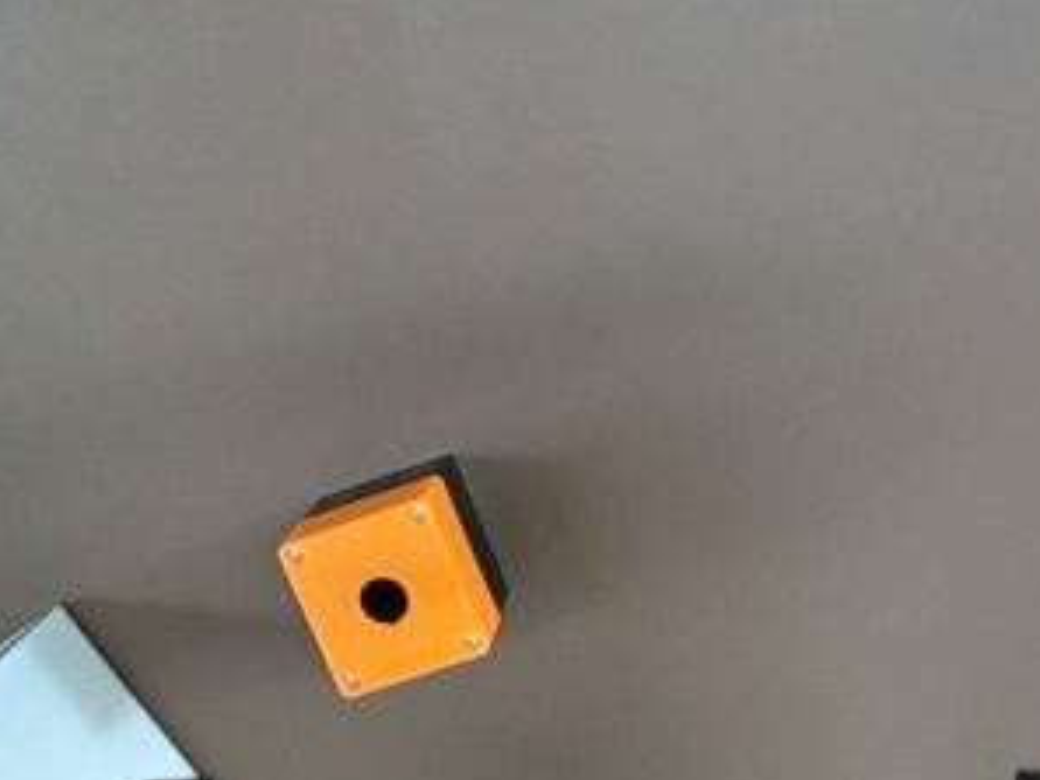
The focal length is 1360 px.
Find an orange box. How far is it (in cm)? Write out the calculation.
Location: (390, 564)
Opposite edges: (305, 616), (488, 544)
Apparent size = √((488 - 305)² + (616 - 544)²) = 197 px
Real size ≈ 8.6 cm
Distance from the camera = focal length · real size / apparent size = 1360 · 8.6 / 197 = 59.4 cm
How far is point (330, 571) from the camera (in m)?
0.59
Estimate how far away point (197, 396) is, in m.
0.64
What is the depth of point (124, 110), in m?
0.61
